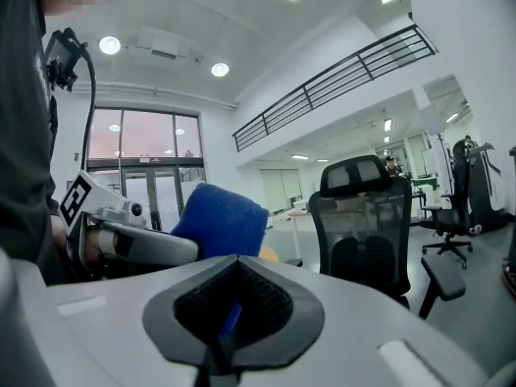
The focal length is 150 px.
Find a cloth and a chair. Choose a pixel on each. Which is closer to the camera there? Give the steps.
Cloth: at (218, 220), depth ≈ 13.1 cm
Chair: at (361, 227), depth ≈ 57.8 cm
Comparison: 13.1 < 57.8
Closer: cloth
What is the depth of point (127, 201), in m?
0.17
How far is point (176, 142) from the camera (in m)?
4.63
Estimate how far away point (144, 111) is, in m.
4.15
